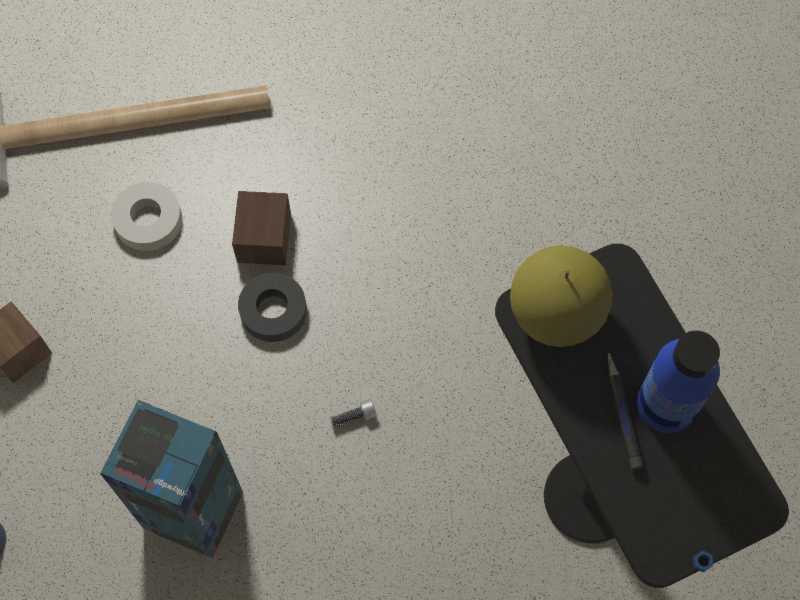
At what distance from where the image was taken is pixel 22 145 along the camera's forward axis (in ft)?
4.658

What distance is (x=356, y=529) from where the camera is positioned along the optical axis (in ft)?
4.174

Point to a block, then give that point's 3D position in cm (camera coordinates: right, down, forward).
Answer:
[261, 228], at (-13.9, -7.2, 134.4)

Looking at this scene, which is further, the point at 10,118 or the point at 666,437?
the point at 10,118

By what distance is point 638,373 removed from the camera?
103.2 centimetres

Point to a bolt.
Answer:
(355,413)

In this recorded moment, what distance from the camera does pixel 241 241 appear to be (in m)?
1.338

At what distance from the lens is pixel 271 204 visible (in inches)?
53.30

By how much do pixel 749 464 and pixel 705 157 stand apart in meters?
0.507

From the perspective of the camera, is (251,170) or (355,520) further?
(251,170)

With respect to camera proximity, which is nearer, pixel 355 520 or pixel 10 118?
pixel 355 520

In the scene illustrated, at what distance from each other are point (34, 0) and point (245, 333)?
0.475 m

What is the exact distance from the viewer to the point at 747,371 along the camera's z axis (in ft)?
4.373

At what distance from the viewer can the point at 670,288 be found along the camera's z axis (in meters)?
1.368

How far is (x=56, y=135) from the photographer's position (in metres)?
1.415

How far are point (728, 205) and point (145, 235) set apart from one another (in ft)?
1.990

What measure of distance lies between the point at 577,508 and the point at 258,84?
0.572m

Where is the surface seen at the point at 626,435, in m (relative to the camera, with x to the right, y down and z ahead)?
(0.170, 0.102, 1.004)

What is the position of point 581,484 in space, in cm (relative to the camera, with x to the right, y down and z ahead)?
(17.4, 17.6, 128.1)
